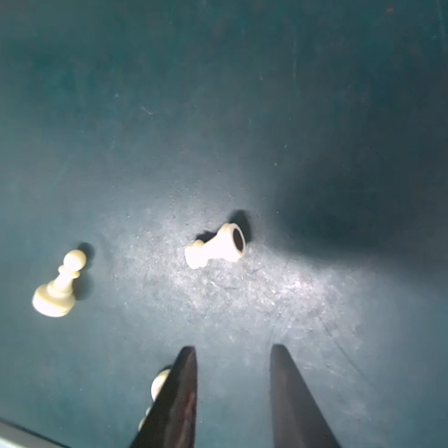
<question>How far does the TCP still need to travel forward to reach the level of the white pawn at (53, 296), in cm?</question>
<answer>About 6.7 cm</answer>
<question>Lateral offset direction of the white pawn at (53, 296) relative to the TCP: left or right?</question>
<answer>Left</answer>
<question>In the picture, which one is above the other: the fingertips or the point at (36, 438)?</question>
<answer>The fingertips</answer>
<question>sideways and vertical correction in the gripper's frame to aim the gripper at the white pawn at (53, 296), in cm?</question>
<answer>9.8 cm left, then 3.9 cm down</answer>
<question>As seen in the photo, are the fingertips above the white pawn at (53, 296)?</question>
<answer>No</answer>
